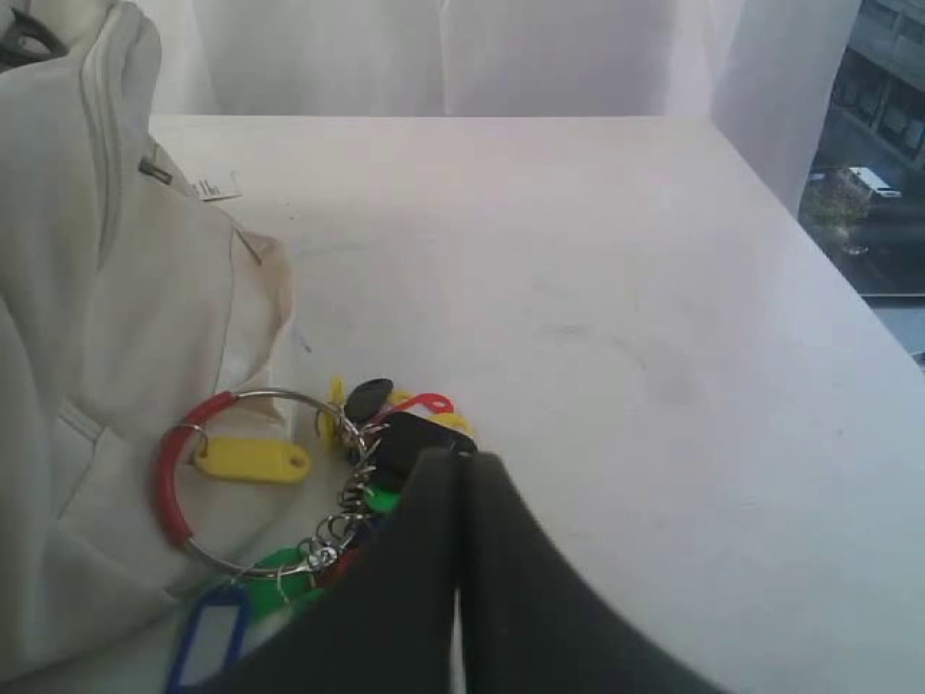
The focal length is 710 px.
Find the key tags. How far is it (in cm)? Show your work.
Pixel: (252, 459)
Opposite edges: (194, 457), (309, 463)
Apparent size = sqrt((309 - 194)^2 + (463 - 457)^2) = 115 px
Physical size: about 5.0 cm
Depth = focal length * physical size / apparent size = 710 * 5.0 / 115 = 30.9 cm
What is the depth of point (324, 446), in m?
0.350
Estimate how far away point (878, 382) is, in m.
0.397
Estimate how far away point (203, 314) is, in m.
0.362
